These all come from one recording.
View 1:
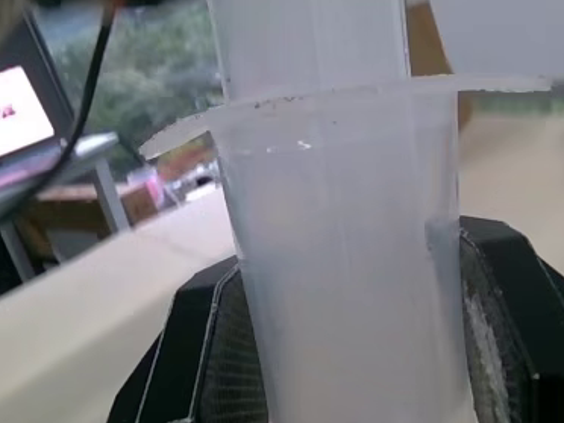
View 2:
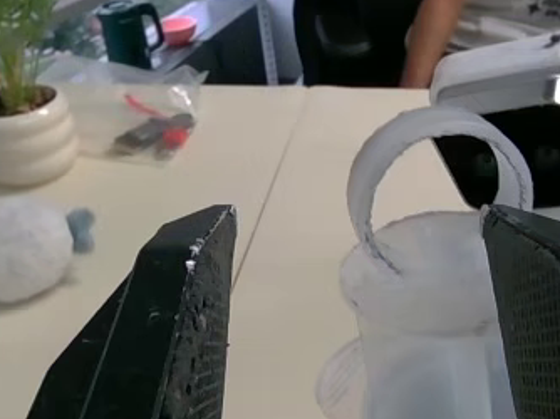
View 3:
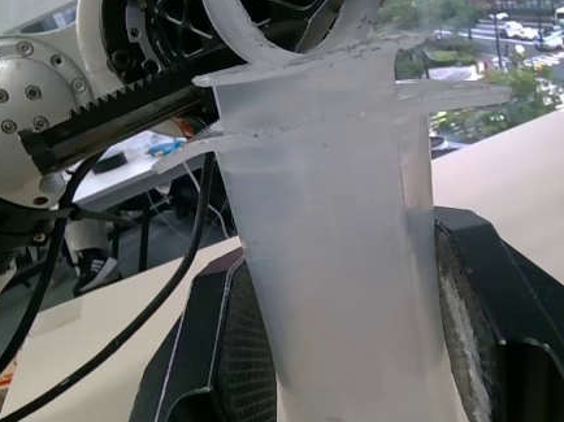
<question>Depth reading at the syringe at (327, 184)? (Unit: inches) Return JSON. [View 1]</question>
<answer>{"answer_in": 3.2}</answer>
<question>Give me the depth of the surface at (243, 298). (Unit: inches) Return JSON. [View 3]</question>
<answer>{"answer_in": 3.3}</answer>
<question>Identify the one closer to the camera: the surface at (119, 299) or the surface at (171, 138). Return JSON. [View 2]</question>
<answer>{"answer": "surface at (119, 299)"}</answer>
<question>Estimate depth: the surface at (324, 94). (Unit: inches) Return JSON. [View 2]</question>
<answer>{"answer_in": 30.4}</answer>
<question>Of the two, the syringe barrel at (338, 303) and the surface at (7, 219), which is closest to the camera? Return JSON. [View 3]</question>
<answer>{"answer": "syringe barrel at (338, 303)"}</answer>
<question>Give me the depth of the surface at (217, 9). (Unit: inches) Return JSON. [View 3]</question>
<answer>{"answer_in": 3.3}</answer>
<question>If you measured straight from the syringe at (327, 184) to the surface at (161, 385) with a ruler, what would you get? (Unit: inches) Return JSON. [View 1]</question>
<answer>{"answer_in": 1.3}</answer>
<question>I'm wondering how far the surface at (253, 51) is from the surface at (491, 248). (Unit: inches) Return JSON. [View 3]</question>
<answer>{"answer_in": 1.9}</answer>
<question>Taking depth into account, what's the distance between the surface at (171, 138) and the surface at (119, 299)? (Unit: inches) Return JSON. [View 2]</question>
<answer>{"answer_in": 24.0}</answer>
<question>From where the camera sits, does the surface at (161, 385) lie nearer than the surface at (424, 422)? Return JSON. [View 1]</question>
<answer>{"answer": true}</answer>
